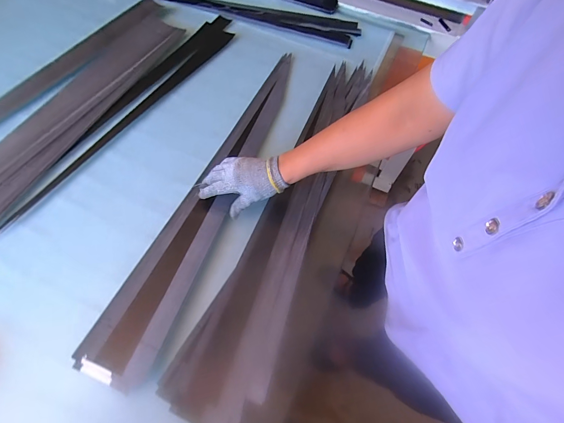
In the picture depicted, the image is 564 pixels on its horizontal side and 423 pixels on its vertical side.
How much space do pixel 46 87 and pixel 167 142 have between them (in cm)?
35.6

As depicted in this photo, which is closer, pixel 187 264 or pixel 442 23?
pixel 187 264

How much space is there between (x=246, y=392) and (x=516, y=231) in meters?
0.39

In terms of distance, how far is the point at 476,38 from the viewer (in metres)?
0.29

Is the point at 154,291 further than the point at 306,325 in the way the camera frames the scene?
No

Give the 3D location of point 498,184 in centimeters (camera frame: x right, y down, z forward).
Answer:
(17.0, -2.1, 23.9)

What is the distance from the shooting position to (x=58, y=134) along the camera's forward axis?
0.65 m

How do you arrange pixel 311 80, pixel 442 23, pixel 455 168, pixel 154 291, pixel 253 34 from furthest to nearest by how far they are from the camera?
pixel 442 23 → pixel 253 34 → pixel 311 80 → pixel 154 291 → pixel 455 168

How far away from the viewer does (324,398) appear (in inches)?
44.57

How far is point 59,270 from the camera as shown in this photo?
0.54m

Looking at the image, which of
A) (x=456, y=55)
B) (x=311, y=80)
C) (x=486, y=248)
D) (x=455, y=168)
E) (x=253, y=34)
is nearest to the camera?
(x=486, y=248)

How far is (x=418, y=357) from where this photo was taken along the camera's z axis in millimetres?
413

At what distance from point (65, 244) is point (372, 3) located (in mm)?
1108

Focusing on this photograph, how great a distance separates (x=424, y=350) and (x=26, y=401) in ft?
1.85

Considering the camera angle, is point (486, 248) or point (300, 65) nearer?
point (486, 248)

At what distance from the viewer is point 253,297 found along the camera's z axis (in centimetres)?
50.9

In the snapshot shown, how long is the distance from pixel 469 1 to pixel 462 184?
909 millimetres

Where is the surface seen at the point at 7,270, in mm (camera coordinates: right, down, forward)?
(-475, 103, 530)

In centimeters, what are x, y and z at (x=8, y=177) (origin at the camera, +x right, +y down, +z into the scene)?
(-53.1, -6.6, 59.4)

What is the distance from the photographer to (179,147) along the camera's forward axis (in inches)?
26.64

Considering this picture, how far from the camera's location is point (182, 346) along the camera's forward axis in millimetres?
447

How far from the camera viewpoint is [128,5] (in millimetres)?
931

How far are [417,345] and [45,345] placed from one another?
55.5 centimetres
